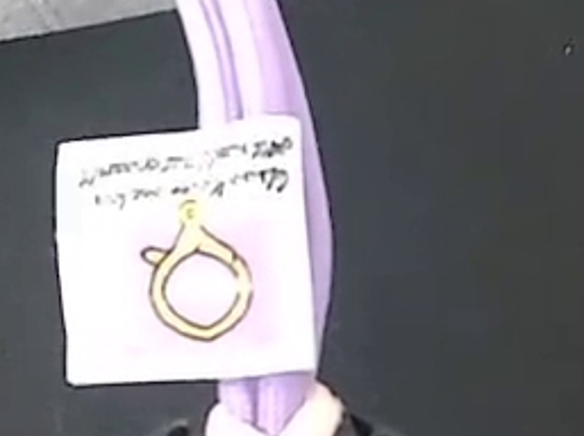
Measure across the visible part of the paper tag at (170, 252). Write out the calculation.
Real size ≈ 3.2 cm
Opposite edges: (60, 261), (307, 243)
Size in the image = √((307 - 60)² + (261 - 243)²) = 248 px
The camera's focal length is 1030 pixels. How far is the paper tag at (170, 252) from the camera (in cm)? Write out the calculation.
Depth = focal length · real size / size in the image = 1030 · 3.2 / 248 = 13.3 cm
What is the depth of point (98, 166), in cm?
13.1
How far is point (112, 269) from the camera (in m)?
0.129
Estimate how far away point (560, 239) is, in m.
0.358
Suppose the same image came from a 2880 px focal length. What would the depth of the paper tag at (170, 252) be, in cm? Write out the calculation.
Depth = focal length · real size / size in the image = 2880 · 3.2 / 248 = 37.2 cm
